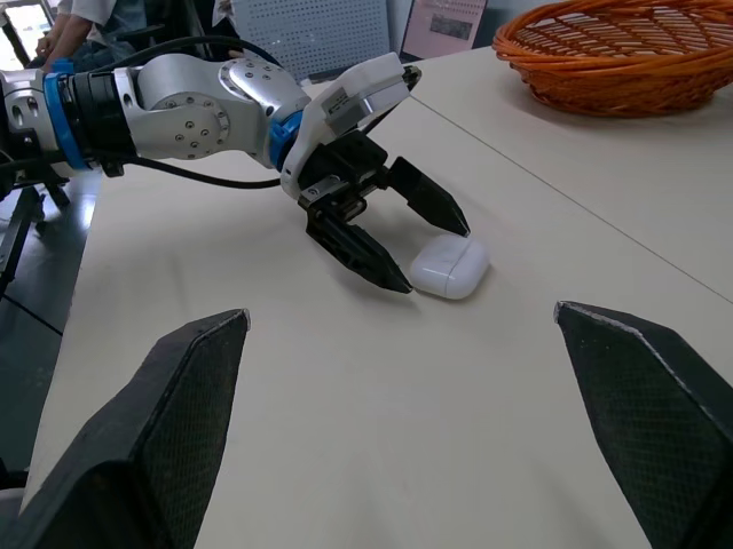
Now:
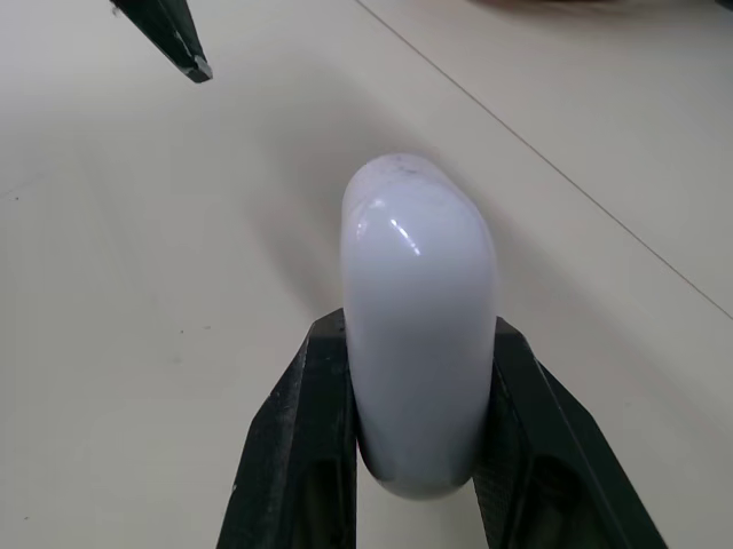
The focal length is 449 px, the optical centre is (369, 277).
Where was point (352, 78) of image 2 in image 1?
[463, 182]
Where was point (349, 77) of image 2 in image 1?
[462, 181]
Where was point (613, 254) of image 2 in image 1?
[696, 304]
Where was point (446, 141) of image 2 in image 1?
[543, 224]
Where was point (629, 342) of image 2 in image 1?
[717, 369]
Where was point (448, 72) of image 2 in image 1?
[540, 175]
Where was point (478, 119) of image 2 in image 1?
[568, 208]
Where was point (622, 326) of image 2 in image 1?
[709, 357]
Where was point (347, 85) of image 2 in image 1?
[460, 187]
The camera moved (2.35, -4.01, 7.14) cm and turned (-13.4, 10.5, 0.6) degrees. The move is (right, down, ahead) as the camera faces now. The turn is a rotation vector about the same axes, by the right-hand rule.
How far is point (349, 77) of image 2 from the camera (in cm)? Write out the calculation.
In image 1: (462, 181)
Lens distortion: small
Corrected for the turn = (462, 181) rotated by (13.4, -10.5, -0.6) degrees = (381, 66)
Parallax in x = 381 - 349 = 32 px
Pixels from centre = 381 - 369 = 12 px
Depth = (focal length * move right - pixels from centre * move ahead) / parallax = (449 * 2.35 - 12 * 7.14) / 32 = (1055.15 - 85.68) / 32 = 969.47 / 32 = 30.3 cm
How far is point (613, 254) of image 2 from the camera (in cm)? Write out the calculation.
In image 1: (696, 304)
Lens distortion: small
Corrected for the turn = (696, 304) rotated by (13.4, -10.5, -0.6) degrees = (587, 198)
Parallax in y = 198 - 254 = -56 px
Pixels from centre = 198 - 277 = -79 px
Depth = (focal length * move down - pixels from centre * move ahead) / parallax = (449 * (-4.01) - (-79) * 7.14) / (-56) = (-1800.49 - (-564.06)) / (-56) = -1236.43 / (-56) = 22.1 cm
